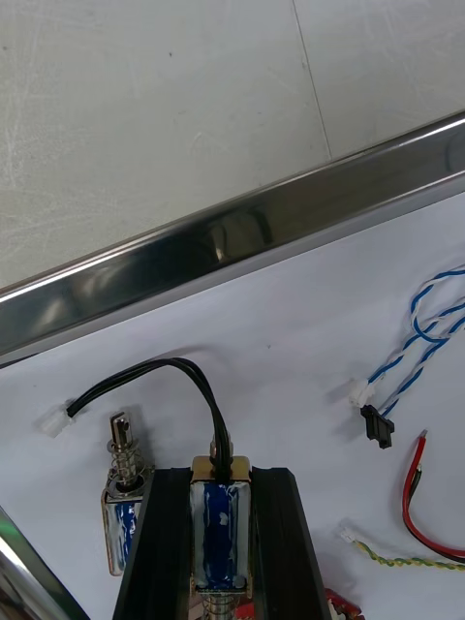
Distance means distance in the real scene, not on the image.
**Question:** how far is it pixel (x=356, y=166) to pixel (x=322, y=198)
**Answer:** 0.9 cm.

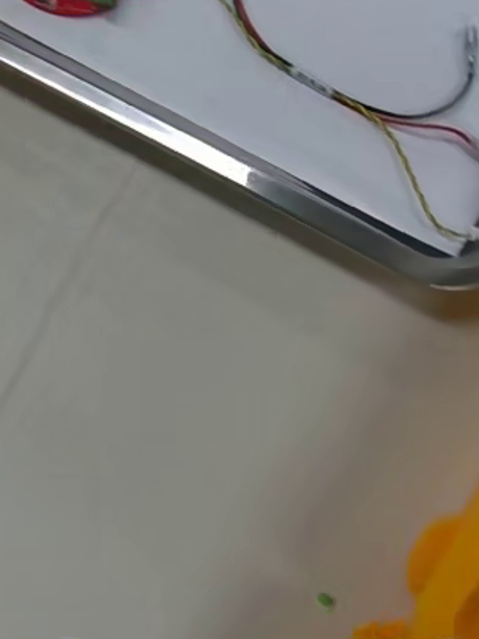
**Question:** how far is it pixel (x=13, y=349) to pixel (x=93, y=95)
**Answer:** 13.2 cm.

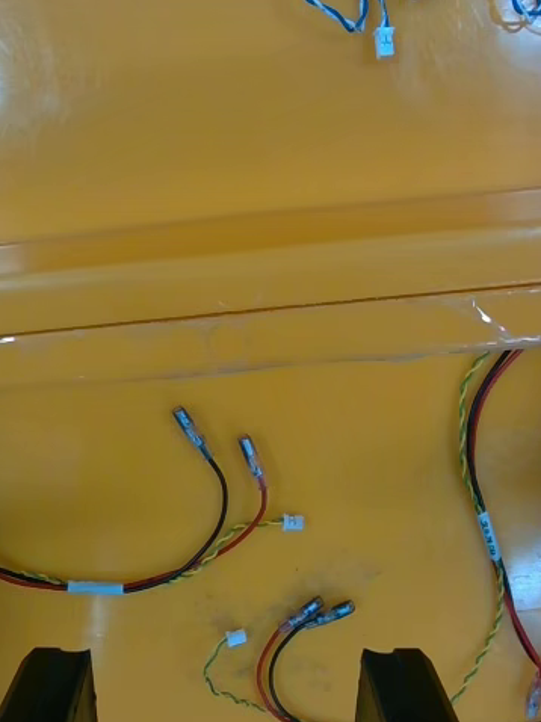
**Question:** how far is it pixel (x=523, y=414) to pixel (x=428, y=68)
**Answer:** 12.8 cm.

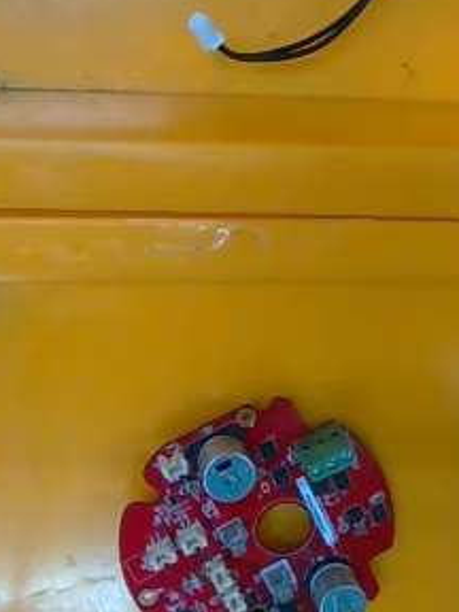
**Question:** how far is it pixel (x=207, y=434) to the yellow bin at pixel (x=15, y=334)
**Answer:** 6.5 cm.

